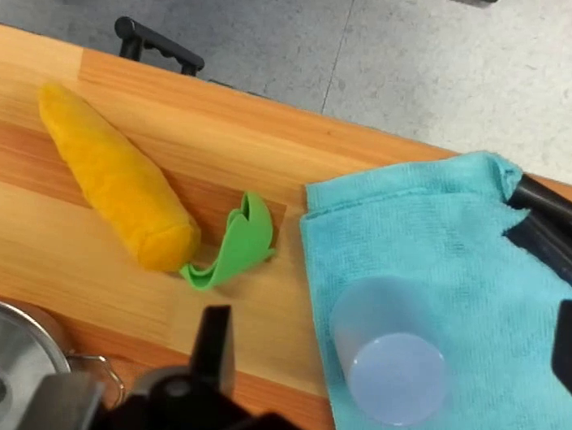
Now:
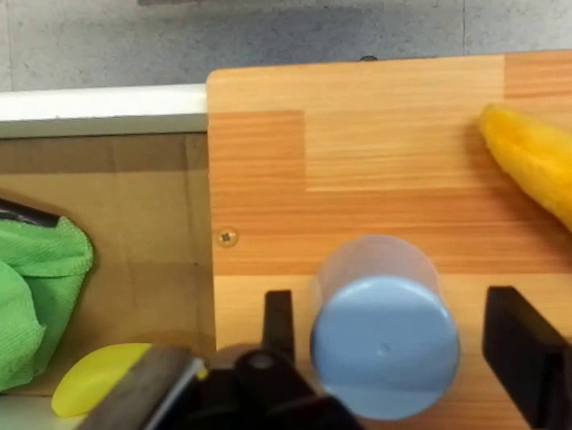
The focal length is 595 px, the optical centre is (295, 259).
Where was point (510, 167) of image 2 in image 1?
[42, 125]
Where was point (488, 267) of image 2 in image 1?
[47, 191]
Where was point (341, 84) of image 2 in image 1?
out of view
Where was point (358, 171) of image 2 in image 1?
out of view
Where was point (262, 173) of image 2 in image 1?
out of view
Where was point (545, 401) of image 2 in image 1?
on the gripper
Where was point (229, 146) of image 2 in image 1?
out of view
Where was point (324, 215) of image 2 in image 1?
out of view
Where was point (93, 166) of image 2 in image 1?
out of view
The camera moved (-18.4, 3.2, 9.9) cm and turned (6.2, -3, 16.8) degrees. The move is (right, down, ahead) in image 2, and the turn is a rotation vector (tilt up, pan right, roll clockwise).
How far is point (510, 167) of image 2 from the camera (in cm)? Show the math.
In image 1: (42, 125)
Lens distortion: small
Without the rotation = (42, 125) rotated by (-6.2, 3, -16.8) degrees = (63, 264)
Shift in x = 63 - 510 = -447 px
Pixels from centre = 63 - 295 = -232 px
Depth = (focal length · move right - pixels from centre · move ahead) / shift = (595 · (-18.4) - (-232) · 9.9) / (-447) = (-10948 - (-2296.8)) / (-447) = -8651.2 / (-447) = 19.4 cm
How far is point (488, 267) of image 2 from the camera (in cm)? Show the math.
In image 1: (47, 191)
Lens distortion: small
Without the rotation = (47, 191) rotated by (-6.2, 3, -16.8) degrees = (83, 324)
Shift in x = 83 - 488 = -405 px
Pixels from centre = 83 - 295 = -212 px
Depth = (focal length · move right - pixels from centre · move ahead) / shift = (595 · (-18.4) - (-212) · 9.9) / (-405) = (-10948 - (-2098.8)) / (-405) = -8849.2 / (-405) = 21.8 cm
